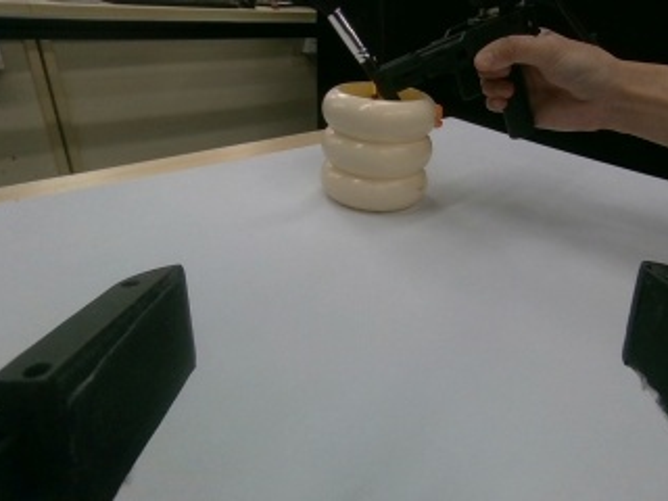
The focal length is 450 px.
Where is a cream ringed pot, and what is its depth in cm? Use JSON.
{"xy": [376, 140], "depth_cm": 37.7}
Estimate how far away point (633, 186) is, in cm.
52.9
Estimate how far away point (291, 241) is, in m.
0.357
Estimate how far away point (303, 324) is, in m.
0.272
